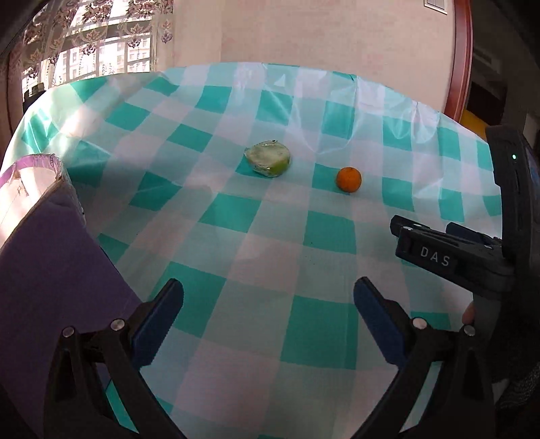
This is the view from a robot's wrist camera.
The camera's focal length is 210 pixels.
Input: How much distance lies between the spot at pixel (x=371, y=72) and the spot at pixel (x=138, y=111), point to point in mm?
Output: Approximately 724 millimeters.
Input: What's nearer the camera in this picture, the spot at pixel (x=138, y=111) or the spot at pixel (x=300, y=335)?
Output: The spot at pixel (x=300, y=335).
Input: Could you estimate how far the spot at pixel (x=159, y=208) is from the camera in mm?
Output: Approximately 229 millimeters.
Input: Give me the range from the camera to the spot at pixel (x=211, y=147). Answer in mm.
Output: Approximately 283 millimeters.
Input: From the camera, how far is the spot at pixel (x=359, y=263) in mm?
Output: Approximately 188 millimeters.
